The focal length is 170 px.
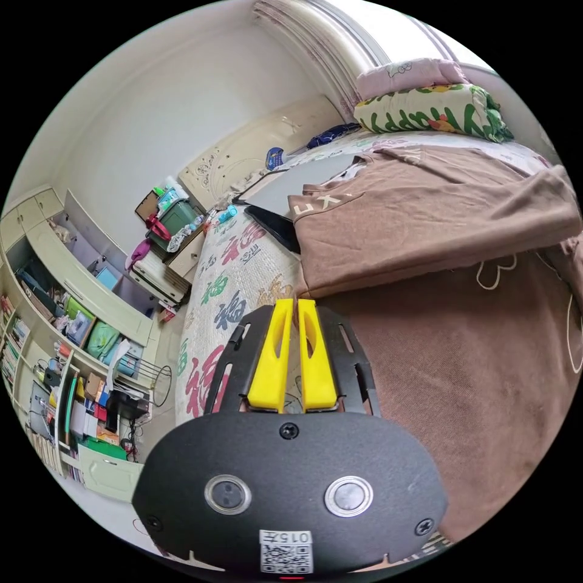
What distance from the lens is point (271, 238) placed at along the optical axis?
45.2 cm

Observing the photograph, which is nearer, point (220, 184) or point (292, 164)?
point (292, 164)

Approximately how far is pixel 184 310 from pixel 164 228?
106.3cm

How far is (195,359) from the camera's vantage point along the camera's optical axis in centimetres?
32.4

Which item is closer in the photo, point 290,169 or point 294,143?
point 290,169

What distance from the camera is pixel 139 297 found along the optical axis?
2106mm

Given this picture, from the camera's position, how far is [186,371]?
316mm

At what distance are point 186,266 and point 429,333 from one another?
6.655 feet

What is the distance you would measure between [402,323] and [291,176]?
105.4cm

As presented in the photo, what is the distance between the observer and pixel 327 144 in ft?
4.190

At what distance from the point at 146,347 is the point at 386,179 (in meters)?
2.696

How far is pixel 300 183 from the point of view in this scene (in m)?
0.645

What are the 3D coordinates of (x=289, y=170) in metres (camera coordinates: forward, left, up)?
(1.068, 0.024, 0.938)

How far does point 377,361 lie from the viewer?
0.475ft

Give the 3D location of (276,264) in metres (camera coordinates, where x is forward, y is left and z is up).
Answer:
(0.354, 0.035, 0.068)

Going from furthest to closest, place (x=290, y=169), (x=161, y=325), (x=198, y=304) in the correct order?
(x=161, y=325)
(x=290, y=169)
(x=198, y=304)

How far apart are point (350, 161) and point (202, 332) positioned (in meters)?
0.826

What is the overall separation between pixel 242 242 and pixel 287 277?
37.8 cm

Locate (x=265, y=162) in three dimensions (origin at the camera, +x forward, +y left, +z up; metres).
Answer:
(1.719, 0.351, 1.674)

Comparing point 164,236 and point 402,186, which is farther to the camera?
point 164,236

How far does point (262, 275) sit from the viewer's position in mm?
361

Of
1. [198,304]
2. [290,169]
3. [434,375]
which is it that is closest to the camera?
[434,375]

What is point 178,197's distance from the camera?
1552 millimetres
